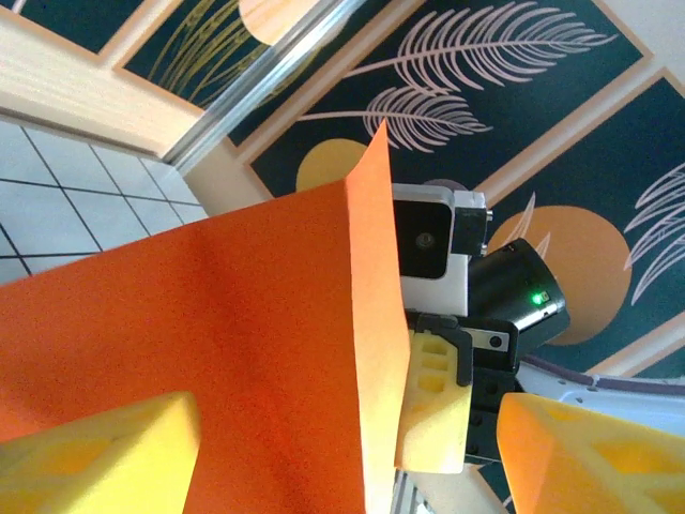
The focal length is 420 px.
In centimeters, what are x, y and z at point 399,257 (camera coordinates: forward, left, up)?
(21.3, -3.0, 0.1)

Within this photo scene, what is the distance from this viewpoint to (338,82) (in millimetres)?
772

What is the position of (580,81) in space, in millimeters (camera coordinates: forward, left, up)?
(666, -382, 282)

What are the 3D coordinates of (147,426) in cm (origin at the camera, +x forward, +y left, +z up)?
(7.4, 3.4, -3.0)

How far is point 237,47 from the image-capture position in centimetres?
71.6

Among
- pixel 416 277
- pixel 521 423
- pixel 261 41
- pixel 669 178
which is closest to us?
pixel 521 423

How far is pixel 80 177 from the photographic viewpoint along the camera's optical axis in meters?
0.550

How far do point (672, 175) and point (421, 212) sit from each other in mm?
651

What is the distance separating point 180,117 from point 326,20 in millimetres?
316

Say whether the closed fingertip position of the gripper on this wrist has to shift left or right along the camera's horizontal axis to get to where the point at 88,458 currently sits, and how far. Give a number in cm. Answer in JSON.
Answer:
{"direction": "left", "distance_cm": 4.4}

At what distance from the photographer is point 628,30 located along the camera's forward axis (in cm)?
64.6

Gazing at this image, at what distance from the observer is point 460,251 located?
21.0cm

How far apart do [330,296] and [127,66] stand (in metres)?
0.649

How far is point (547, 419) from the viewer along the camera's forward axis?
0.252 ft

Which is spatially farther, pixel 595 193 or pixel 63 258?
pixel 595 193

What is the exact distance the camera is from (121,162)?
0.659m

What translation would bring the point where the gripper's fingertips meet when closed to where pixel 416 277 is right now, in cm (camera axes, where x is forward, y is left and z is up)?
(12.5, -3.8, 2.5)

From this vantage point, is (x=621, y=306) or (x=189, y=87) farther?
(x=189, y=87)

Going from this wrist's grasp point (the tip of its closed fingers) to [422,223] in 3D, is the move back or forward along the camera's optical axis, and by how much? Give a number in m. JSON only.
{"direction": "forward", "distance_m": 0.111}

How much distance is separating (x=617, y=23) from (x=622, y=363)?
0.534 metres

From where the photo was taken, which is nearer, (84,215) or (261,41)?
(84,215)

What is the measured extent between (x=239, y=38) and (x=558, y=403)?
762 mm

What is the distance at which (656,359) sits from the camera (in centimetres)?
66.0

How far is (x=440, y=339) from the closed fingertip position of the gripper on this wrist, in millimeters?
106

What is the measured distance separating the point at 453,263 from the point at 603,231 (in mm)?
581

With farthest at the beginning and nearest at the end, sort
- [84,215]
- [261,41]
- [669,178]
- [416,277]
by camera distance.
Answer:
[261,41] > [669,178] > [84,215] > [416,277]

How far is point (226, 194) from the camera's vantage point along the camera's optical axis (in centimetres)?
84.2
